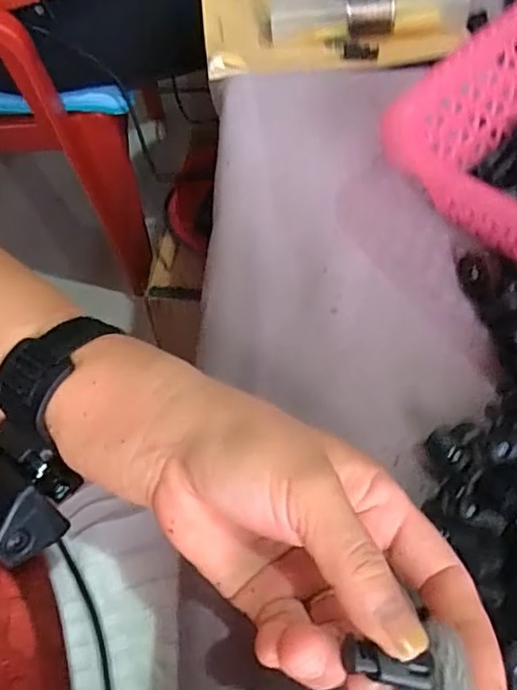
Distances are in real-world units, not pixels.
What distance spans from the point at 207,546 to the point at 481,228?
0.221 m

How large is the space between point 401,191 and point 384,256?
50mm

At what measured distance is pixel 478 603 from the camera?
0.223m

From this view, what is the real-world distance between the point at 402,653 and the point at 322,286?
20.1 cm

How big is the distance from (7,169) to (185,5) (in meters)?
0.574

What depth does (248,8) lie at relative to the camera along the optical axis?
493 millimetres

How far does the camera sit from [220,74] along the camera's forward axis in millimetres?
453

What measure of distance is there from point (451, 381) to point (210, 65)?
30.3 centimetres

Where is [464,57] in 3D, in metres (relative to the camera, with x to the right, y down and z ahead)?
(0.120, -0.168, 0.338)

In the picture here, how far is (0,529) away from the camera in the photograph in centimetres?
24.7

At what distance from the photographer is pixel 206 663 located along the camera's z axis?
267mm

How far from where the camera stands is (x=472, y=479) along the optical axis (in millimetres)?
280

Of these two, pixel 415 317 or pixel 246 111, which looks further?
pixel 246 111

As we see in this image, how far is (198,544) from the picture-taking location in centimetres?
23.5

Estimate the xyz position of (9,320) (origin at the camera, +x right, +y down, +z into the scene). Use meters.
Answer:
(-0.119, -0.013, 0.280)

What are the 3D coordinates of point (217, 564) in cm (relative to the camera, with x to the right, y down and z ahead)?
(-1.6, 8.3, 23.8)

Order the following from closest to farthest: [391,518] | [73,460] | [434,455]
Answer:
1. [391,518]
2. [73,460]
3. [434,455]

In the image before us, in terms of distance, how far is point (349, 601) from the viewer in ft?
0.649

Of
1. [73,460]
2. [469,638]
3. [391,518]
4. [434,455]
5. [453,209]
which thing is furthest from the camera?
[453,209]

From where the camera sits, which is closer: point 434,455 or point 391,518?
point 391,518

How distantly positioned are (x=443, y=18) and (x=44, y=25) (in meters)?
0.452

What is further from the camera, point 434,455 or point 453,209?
point 453,209

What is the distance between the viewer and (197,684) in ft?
0.869
